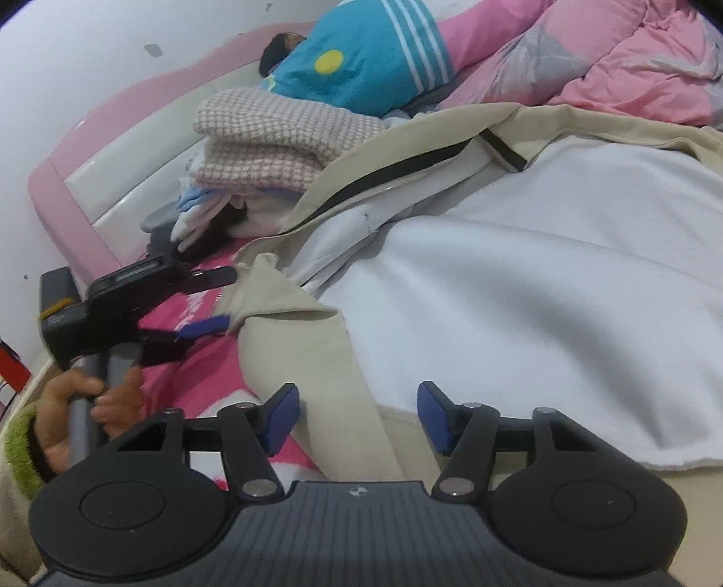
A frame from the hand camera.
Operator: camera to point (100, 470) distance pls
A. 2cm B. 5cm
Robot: B
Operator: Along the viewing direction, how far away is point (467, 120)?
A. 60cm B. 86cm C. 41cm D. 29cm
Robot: D
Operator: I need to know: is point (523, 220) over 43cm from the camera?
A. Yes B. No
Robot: B
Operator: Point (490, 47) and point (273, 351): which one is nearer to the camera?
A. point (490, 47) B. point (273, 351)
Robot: B
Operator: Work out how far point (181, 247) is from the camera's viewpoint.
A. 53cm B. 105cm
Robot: A
